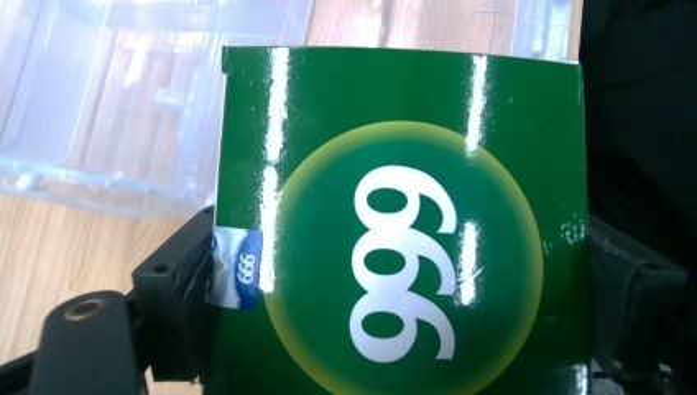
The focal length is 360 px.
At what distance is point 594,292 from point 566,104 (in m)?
0.039

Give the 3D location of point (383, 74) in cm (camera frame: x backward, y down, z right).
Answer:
(-7.4, -2.5, 0.7)

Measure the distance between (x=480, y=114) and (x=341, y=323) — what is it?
52 millimetres

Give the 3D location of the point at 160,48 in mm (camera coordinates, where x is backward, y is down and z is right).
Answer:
(-352, -148, -188)

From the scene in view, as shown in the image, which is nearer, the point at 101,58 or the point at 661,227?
the point at 661,227

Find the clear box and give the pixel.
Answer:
(124, 99)

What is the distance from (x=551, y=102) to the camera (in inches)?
2.92

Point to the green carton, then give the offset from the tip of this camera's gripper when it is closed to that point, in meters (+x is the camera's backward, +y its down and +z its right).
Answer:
(403,239), offset (0.041, 0.001, 0.002)

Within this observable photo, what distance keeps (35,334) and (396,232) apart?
1.365 ft

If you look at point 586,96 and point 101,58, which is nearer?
point 586,96

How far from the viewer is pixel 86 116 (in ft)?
1.165

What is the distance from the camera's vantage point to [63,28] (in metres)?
0.357

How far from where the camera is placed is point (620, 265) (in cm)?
6.6

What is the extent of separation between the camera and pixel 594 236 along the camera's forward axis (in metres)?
0.073

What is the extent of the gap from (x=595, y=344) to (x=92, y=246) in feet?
1.289

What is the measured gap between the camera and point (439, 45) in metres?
0.305

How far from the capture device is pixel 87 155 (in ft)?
1.147

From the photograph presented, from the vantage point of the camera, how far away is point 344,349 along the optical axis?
0.238 ft

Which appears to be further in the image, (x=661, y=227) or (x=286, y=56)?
(x=661, y=227)
